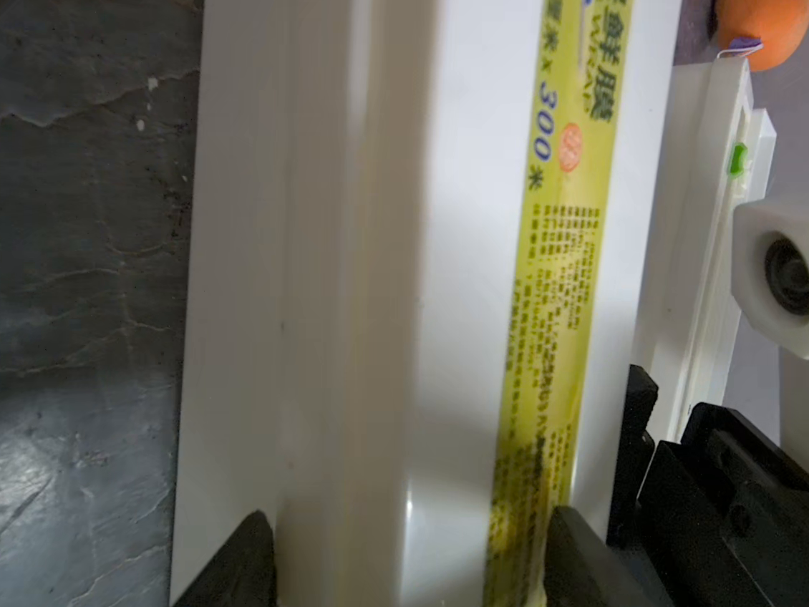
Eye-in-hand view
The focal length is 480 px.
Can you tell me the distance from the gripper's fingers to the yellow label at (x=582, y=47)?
92 millimetres.

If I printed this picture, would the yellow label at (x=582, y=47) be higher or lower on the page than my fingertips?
Higher.

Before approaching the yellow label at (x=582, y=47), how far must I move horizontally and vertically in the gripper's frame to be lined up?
29 millimetres to the right and 83 millimetres up.

